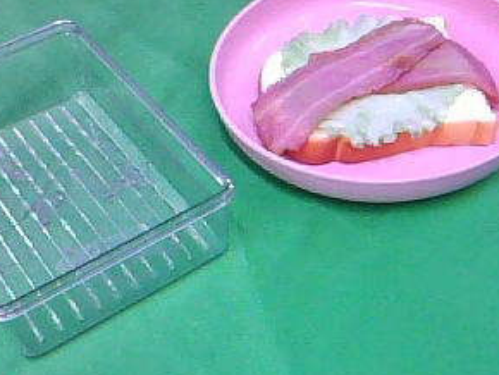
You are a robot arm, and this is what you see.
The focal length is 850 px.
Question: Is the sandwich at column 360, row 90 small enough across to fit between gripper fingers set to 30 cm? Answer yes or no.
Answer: Yes

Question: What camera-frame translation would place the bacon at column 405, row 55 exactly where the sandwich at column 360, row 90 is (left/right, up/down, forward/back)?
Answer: Left by 2.8 cm, down by 2.3 cm, back by 1.0 cm

